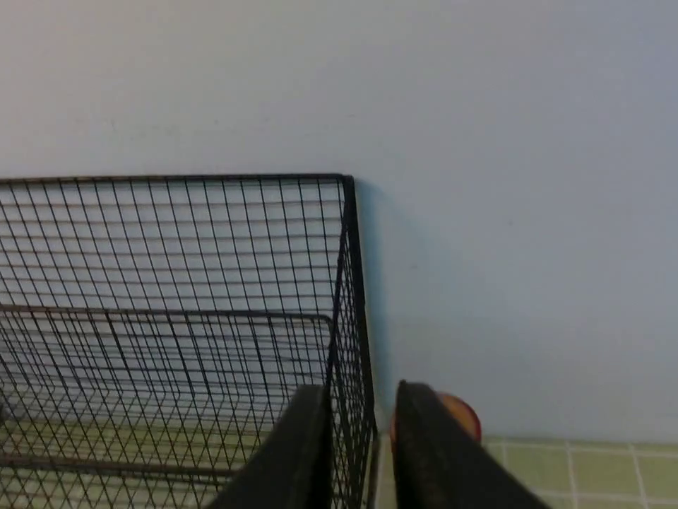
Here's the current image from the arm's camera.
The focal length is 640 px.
Depth to point (649, 147), please. Tell me briefly.

Around 37.4 centimeters.

What is the distance between the camera and point (591, 314)? Tell me briefly.

That's 44.8 centimeters.

From where the camera stands, is point (39, 471) or point (501, 268) closer? Tell me briefly.

Point (501, 268), by the look of it.

Estimate how far from the lens point (119, 30) is. Tell me briefly.

38.4 centimeters, roughly.

How far back from the lens is point (464, 311)? Tell me briefly.

46.5 centimeters, roughly.

Estimate the distance between the camera and point (658, 339). Tell me briefly.

Point (658, 339) sits about 45.1 centimeters away.

